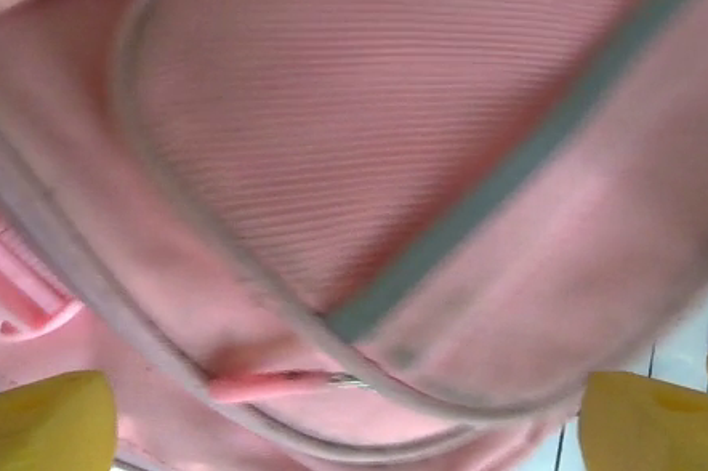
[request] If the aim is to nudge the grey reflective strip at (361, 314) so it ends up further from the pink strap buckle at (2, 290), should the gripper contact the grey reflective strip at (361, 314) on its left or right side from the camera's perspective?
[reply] left
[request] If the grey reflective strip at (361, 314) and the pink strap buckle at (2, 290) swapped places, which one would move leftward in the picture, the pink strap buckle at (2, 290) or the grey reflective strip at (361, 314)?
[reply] the grey reflective strip
